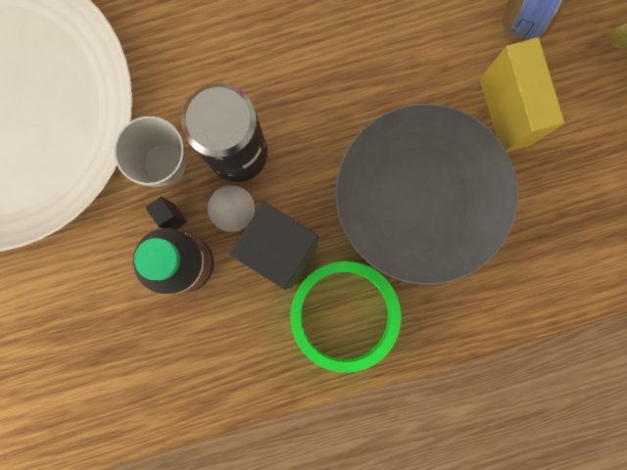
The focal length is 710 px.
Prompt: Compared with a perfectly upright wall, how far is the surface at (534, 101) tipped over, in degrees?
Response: Approx. 90 degrees

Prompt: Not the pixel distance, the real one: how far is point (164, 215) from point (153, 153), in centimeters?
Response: Approx. 8.2 centimeters

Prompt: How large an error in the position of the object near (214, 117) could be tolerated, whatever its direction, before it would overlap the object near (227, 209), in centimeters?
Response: Approx. 0.5 centimeters

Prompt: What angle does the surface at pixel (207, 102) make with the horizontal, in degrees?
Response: Approx. 0 degrees

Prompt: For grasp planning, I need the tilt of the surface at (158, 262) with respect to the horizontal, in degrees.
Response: Approx. 0 degrees

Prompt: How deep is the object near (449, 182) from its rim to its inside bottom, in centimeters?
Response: Approx. 3.9 centimeters

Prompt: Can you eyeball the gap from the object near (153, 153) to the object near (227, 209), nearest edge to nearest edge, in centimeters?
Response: Approx. 3.1 centimeters

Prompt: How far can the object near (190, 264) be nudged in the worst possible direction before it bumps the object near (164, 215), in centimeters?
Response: Approx. 0.5 centimeters

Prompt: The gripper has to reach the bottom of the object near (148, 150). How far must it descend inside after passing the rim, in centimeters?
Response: Approx. 6.2 centimeters

